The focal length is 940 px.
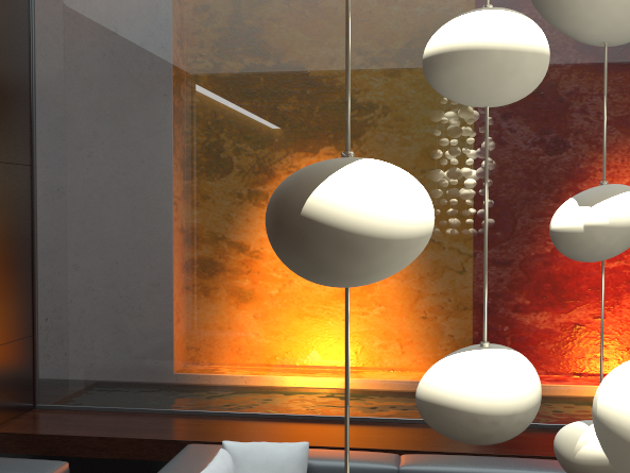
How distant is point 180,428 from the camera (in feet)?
15.9

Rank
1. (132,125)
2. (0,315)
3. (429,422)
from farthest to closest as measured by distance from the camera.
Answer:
(132,125) → (0,315) → (429,422)

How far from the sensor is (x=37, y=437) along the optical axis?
4709mm

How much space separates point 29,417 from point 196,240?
1.33 meters

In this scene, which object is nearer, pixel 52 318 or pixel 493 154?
pixel 493 154

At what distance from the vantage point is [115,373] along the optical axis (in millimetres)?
5248

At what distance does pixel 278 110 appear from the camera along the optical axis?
5.09 m

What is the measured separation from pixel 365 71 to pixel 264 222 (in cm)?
97

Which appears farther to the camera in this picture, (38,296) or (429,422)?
(38,296)

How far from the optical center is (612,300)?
488cm

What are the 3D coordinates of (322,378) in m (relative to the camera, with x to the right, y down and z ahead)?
(0.04, 0.77, 5.09)

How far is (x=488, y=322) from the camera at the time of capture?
497cm

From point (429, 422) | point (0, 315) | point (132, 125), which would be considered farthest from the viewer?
point (132, 125)

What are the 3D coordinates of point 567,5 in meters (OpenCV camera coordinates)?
(0.19, -0.17, 0.73)

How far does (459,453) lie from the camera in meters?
4.43

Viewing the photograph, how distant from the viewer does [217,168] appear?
5.14m

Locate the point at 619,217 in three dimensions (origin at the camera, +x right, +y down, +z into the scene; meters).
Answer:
(0.23, -0.01, 0.73)

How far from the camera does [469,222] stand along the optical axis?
196 inches

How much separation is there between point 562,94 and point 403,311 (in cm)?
139

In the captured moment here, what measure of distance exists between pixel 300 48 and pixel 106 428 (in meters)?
2.25

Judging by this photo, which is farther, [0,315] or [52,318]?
[52,318]

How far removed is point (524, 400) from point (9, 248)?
4747mm

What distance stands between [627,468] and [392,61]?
4.68 metres
